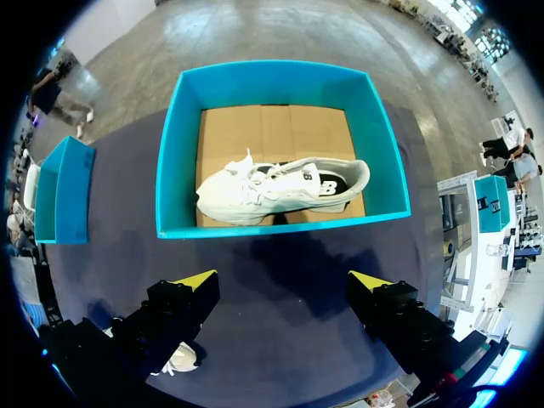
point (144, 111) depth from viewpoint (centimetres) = 34
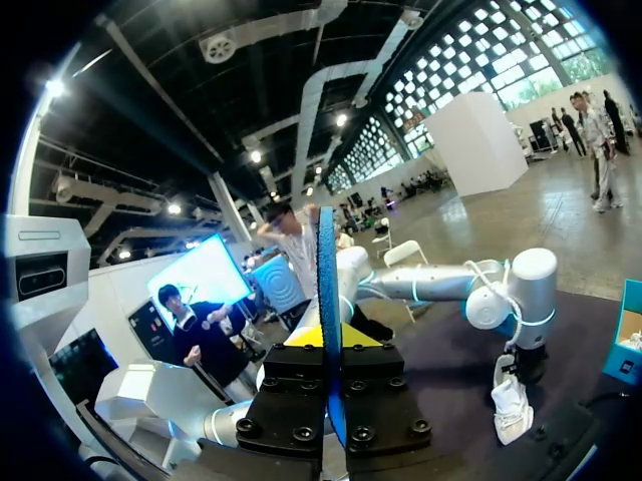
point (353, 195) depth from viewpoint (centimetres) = 752
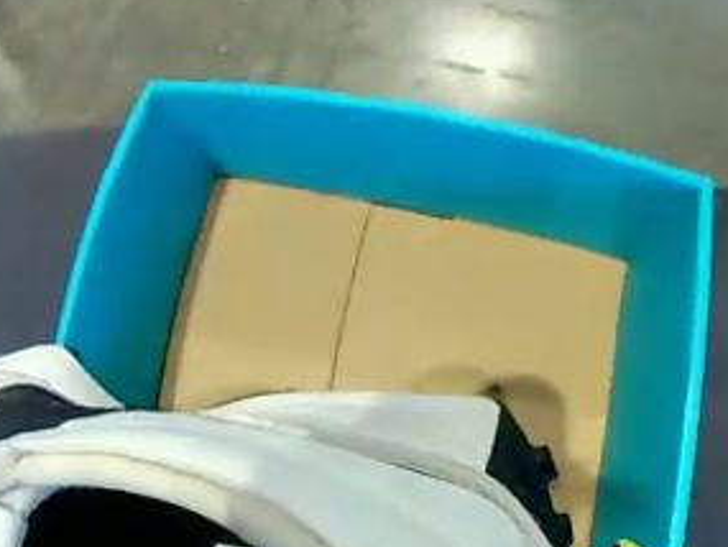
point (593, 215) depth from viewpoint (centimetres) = 34
